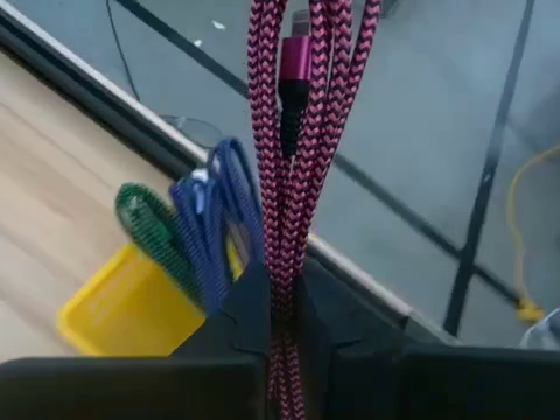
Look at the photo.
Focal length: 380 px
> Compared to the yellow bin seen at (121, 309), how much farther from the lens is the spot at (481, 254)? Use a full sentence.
The depth gap between the yellow bin seen at (121, 309) and the farther spot at (481, 254) is 149.4 centimeters.
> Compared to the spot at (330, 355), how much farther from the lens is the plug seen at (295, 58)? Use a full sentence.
The depth gap between the spot at (330, 355) and the farther plug seen at (295, 58) is 2.4 centimeters.
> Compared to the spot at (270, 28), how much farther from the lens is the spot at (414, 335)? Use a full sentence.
The depth gap between the spot at (270, 28) and the farther spot at (414, 335) is 20.2 centimeters.
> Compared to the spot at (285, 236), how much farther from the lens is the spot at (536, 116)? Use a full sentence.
The depth gap between the spot at (285, 236) and the farther spot at (536, 116) is 238.3 centimeters.
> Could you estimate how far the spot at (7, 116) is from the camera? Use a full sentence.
The depth at the spot at (7, 116) is 24.8 centimeters.
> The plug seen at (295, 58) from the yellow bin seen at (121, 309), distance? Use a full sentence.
A string stretched from the plug seen at (295, 58) to the yellow bin seen at (121, 309) would measure 19.4 centimeters.
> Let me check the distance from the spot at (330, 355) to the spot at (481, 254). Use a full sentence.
Taking depth into account, the spot at (330, 355) and the spot at (481, 254) are 186.6 centimeters apart.
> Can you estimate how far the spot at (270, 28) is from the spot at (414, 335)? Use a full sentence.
The spot at (414, 335) and the spot at (270, 28) sit about 26.2 centimeters from each other.
